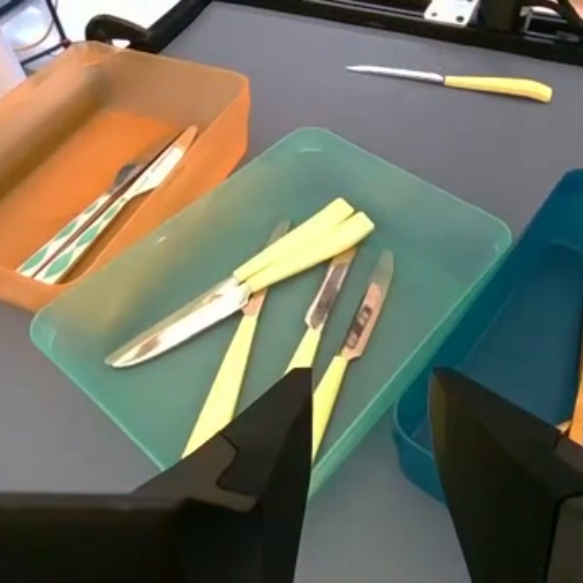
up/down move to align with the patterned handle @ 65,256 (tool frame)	down: 5.3 centimetres
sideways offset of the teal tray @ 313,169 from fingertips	left: 1.7 centimetres
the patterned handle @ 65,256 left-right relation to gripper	left
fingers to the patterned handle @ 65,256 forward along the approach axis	29.2 centimetres
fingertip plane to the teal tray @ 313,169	34.7 centimetres
